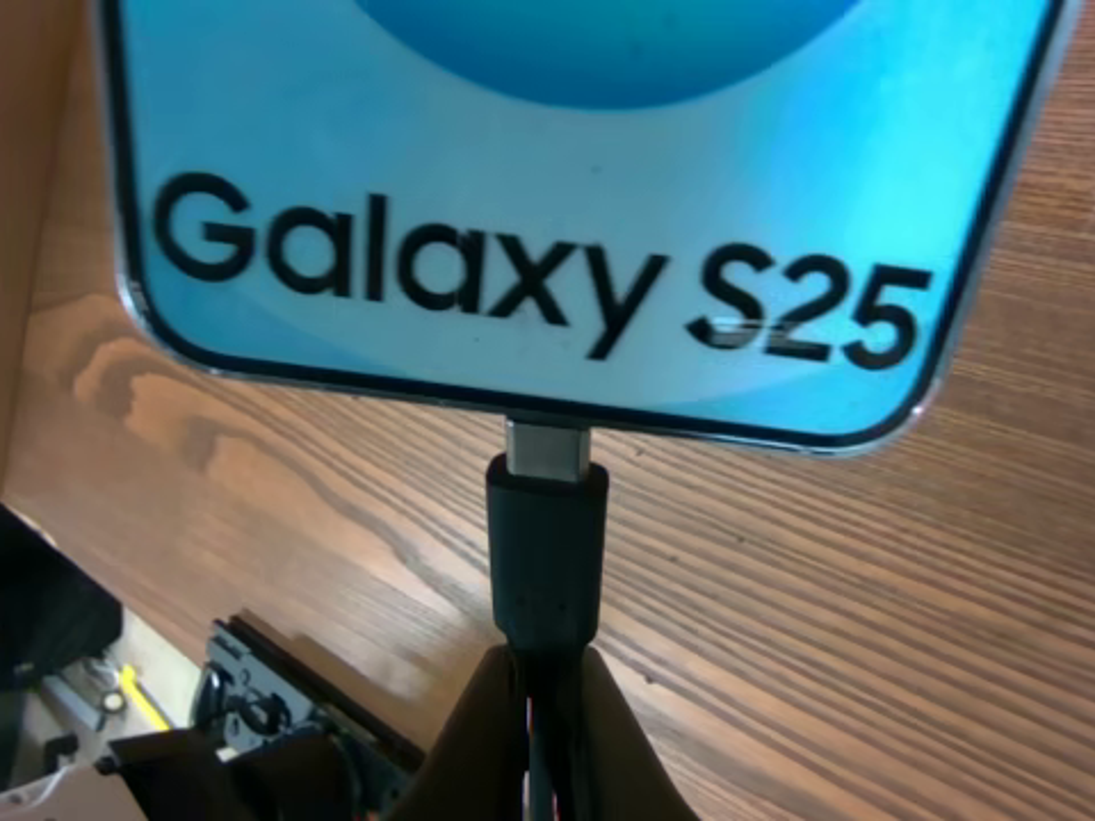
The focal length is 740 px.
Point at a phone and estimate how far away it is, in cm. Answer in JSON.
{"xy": [580, 213], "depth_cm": 5.7}
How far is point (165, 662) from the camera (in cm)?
204.4
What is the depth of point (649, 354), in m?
0.061
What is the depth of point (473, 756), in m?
0.064
